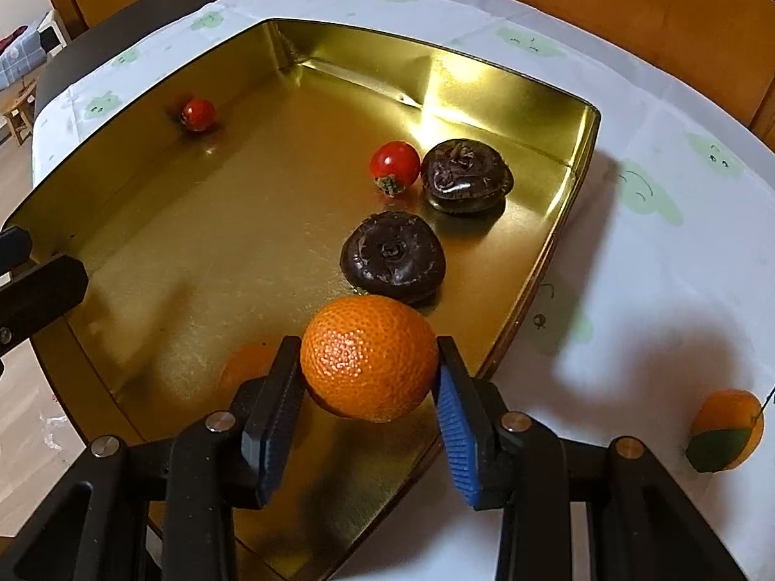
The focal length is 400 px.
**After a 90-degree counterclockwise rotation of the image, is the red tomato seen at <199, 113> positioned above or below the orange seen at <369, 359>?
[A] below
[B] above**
A

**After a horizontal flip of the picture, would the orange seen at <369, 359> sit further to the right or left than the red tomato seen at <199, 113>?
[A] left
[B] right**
A

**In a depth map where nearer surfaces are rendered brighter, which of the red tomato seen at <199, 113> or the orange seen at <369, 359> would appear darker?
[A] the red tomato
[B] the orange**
A

